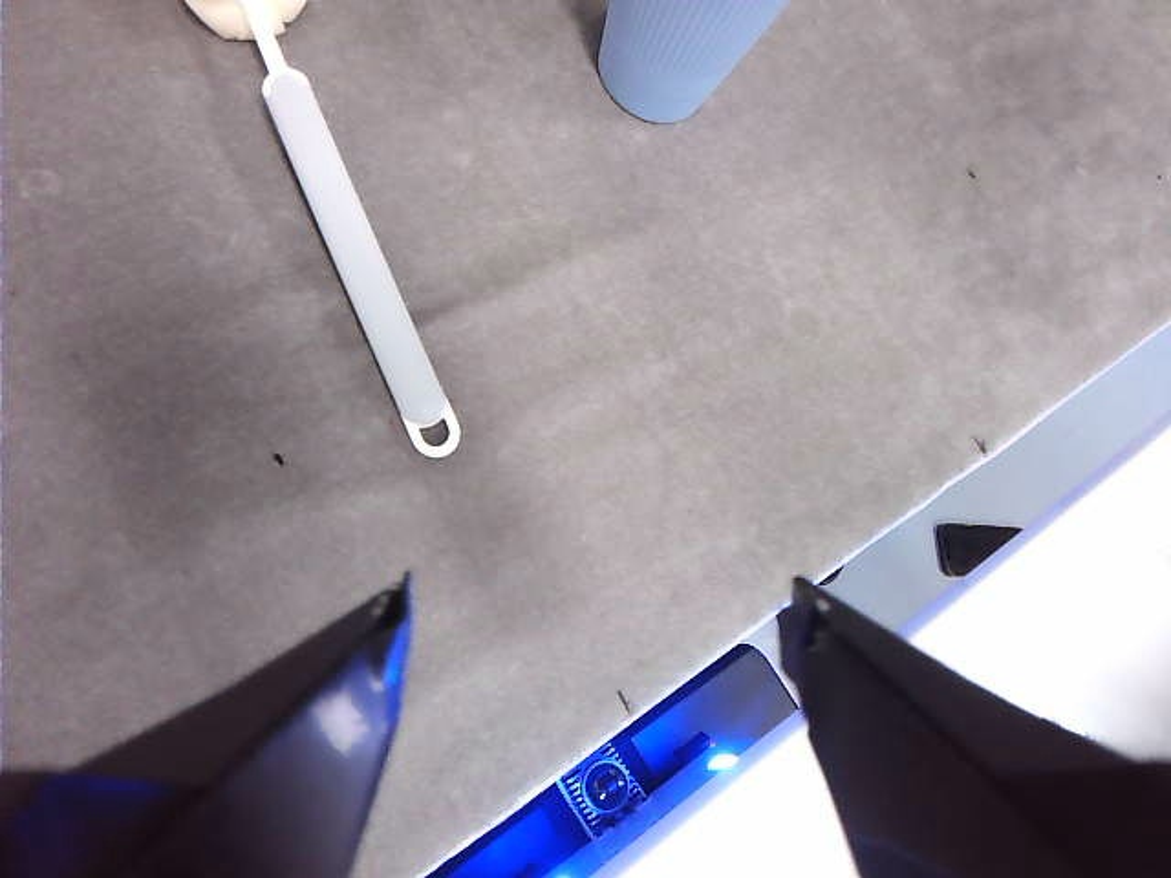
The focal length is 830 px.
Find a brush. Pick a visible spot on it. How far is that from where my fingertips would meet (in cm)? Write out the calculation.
Where the fingertips would meet: pixel (598, 607), depth: about 13.3 cm
Brush: pixel (350, 227), depth: about 32.4 cm
Forward = object depth - fingertip depth = 32.4 - 13.3 = 19.1 cm
Right of the fingertips: about -9.7 cm
Down from the fingertips: about -11.0 cm
Straight-line distance = sqrt(forward^2 + right^2 + down^2) = sqrt(19.1^2 + (-9.7)^2 + (-11.0)^2) = 24.1 cm
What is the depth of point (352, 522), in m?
0.311
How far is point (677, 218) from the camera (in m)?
0.399
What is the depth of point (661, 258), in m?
0.389
